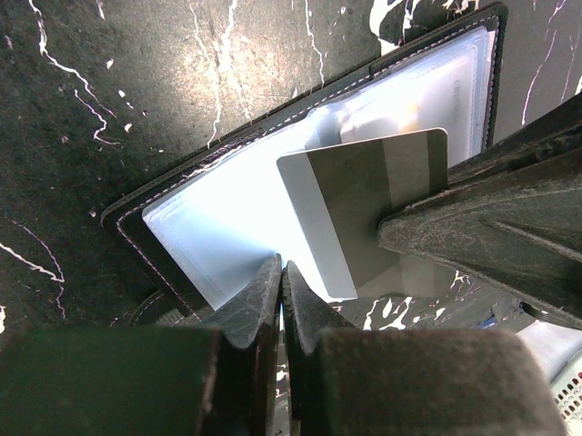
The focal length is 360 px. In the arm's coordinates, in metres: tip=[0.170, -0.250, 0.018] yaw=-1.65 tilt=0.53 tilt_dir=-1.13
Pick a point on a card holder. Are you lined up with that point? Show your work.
Card holder: pixel (193, 215)
Spot straight below the gripper: (274, 257)
Offset right in the picture ≈ -0.032 m
Offset up in the picture ≈ 0.036 m
Picture right, in the arm's axes = (cos(yaw), sin(yaw)) = (cos(-1.65), sin(-1.65)) = (-0.079, -0.997)
Picture up, in the arm's axes = (-sin(yaw), cos(yaw)) = (0.997, -0.079)
Move = offset right × picture right + offset up × picture up = -0.032 × (-0.079, -0.997) + 0.036 × (0.997, -0.079) = (0.038, 0.029) m
Goal = tip + move = (0.170, -0.250) + (0.038, 0.029) = (0.208, -0.221) m
Distance to move = √(0.038² + 0.029²) = 0.048 m
Lined up (within 0.02 m)? 0.048 ≥ 0.02, so no
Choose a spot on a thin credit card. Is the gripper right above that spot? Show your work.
Thin credit card: pixel (344, 186)
Spot straight below the gripper: (274, 257)
Offset right in the picture ≈ 0.020 m
Offset up in the picture ≈ 0.039 m
Picture right, in the arm's axes = (cos(yaw), sin(yaw)) = (cos(-1.65), sin(-1.65)) = (-0.079, -0.997)
Picture up, in the arm's axes = (-sin(yaw), cos(yaw)) = (0.997, -0.079)
Move = offset right × picture right + offset up × picture up = 0.020 × (-0.079, -0.997) + 0.039 × (0.997, -0.079) = (0.037, -0.023) m
Goal = tip + move = (0.170, -0.250) + (0.037, -0.023) = (0.207, -0.273) m
Distance to move = √(0.037² + (-0.023)²) = 0.044 m
Lined up (within 0.02 m)? 0.044 ≥ 0.02, so no
